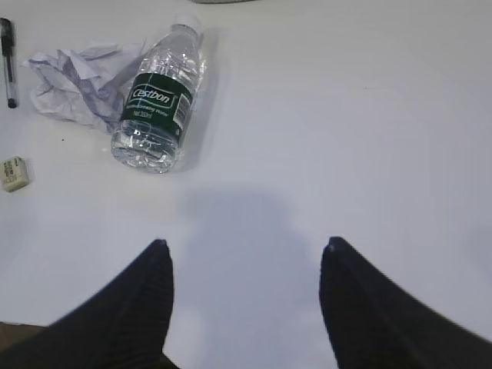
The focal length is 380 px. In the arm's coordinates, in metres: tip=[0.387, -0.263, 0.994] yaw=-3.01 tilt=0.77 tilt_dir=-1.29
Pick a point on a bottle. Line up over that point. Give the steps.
Bottle: pixel (157, 97)
Where the gripper would land: (275, 281)
Error right in the picture ~ -0.101 m
Error up in the picture ~ 0.164 m
Picture right, in the arm's axes = (cos(yaw), sin(yaw)) = (cos(-3.01), sin(-3.01)) = (-0.991, -0.131)
Picture up, in the arm's axes = (-sin(yaw), cos(yaw)) = (0.131, -0.991)
Move = error right * picture right + error up * picture up = -0.101 * (-0.991, -0.131) + 0.164 * (0.131, -0.991) = (0.122, -0.149) m
Target = tip + move = (0.387, -0.263) + (0.122, -0.149) = (0.509, -0.412) m
Length of the move = sqrt(0.122**2 + (-0.149)**2) = 0.193 m
Lined up before the move (within 0.02 m)? 0.193 >= 0.02, so no
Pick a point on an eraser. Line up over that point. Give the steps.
Eraser: pixel (14, 174)
Where the gripper would land: (275, 281)
Error right in the picture ~ -0.265 m
Error up in the picture ~ 0.112 m
Picture right, in the arm's axes = (cos(yaw), sin(yaw)) = (cos(-3.01), sin(-3.01)) = (-0.991, -0.131)
Picture up, in the arm's axes = (-sin(yaw), cos(yaw)) = (0.131, -0.991)
Move = error right * picture right + error up * picture up = -0.265 * (-0.991, -0.131) + 0.112 * (0.131, -0.991) = (0.277, -0.076) m
Target = tip + move = (0.387, -0.263) + (0.277, -0.076) = (0.664, -0.339) m
Length of the move = sqrt(0.277**2 + (-0.076)**2) = 0.287 m
Lined up before the move (within 0.02 m)? 0.287 >= 0.02, so no
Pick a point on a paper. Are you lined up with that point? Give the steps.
Paper: pixel (72, 81)
Where the gripper would land: (275, 281)
Error right in the picture ~ -0.173 m
Error up in the picture ~ 0.173 m
Picture right, in the arm's axes = (cos(yaw), sin(yaw)) = (cos(-3.01), sin(-3.01)) = (-0.991, -0.131)
Picture up, in the arm's axes = (-sin(yaw), cos(yaw)) = (0.131, -0.991)
Move = error right * picture right + error up * picture up = -0.173 * (-0.991, -0.131) + 0.173 * (0.131, -0.991) = (0.194, -0.149) m
Target = tip + move = (0.387, -0.263) + (0.194, -0.149) = (0.581, -0.412) m
Length of the move = sqrt(0.194**2 + (-0.149)**2) = 0.245 m
Lined up (within 0.02 m)? 0.245 >= 0.02, so no
